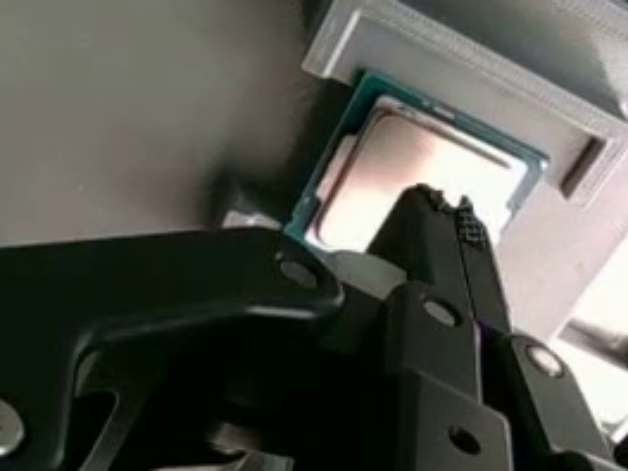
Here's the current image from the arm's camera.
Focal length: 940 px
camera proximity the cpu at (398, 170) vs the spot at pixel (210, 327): The spot at pixel (210, 327).
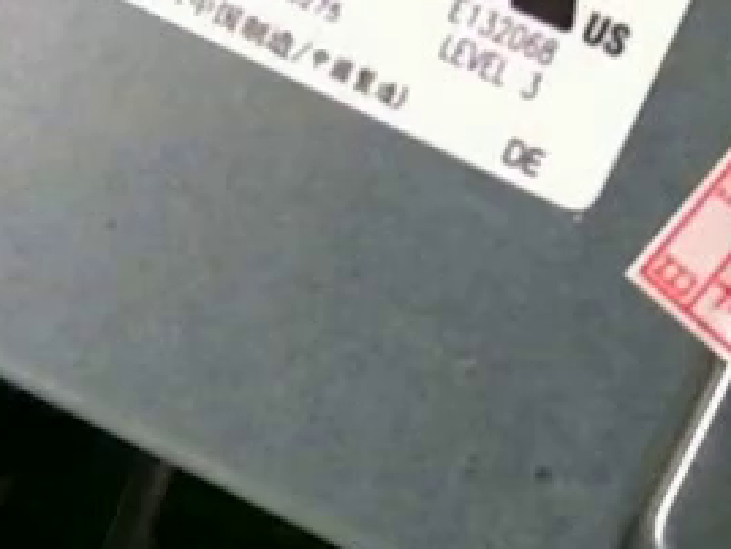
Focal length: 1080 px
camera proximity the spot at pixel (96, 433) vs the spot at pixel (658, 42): The spot at pixel (658, 42).
